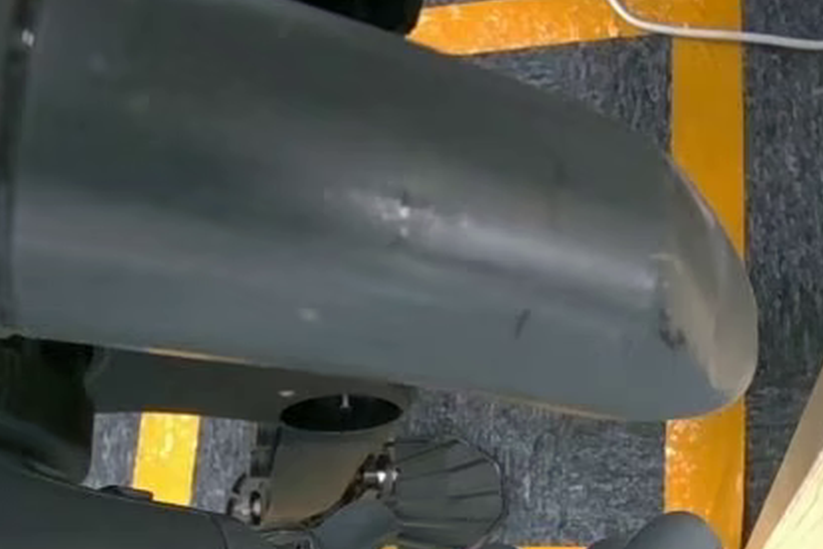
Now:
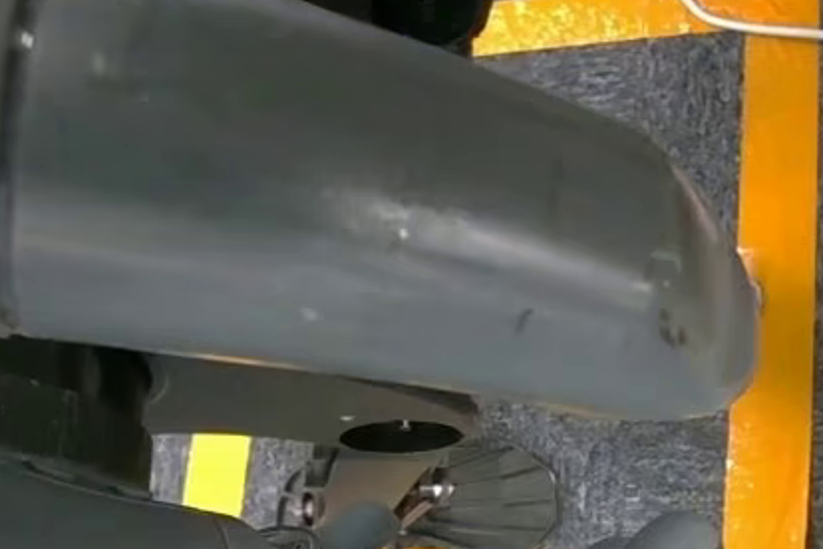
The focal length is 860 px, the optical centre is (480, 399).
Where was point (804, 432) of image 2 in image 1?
[738, 417]
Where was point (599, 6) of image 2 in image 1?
[531, 12]
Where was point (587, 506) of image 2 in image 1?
[532, 496]
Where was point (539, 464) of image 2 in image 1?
[484, 457]
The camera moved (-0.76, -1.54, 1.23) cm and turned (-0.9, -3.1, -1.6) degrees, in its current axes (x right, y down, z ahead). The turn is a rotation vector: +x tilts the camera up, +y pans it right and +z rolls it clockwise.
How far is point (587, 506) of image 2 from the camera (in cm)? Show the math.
Match in image 1: (532, 496)
Lens distortion: small
Corrected for the turn = (532, 496) rotated by (0.9, 3.1, 1.6) degrees = (576, 485)
Shift in y = 485 - 506 = -21 px
Pixels from centre = 485 - 399 = 86 px
Depth = (focal length * move down - pixels from centre * move ahead) / shift = (860 * (-1.54) - 86 * 1.23) / (-21) = (-1324.4 - 105.78) / (-21) = -1430.18 / (-21) = 68.1 cm
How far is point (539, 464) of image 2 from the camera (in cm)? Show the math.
Match in image 1: (484, 457)
Lens distortion: small
Corrected for the turn = (484, 457) rotated by (0.9, 3.1, 1.6) degrees = (529, 444)
Shift in y = 444 - 464 = -20 px
Pixels from centre = 444 - 399 = 45 px
Depth = (focal length * move down - pixels from centre * move ahead) / shift = (860 * (-1.54) - 45 * 1.23) / (-20) = (-1324.4 - 55.35) / (-20) = -1379.75 / (-20) = 69.0 cm
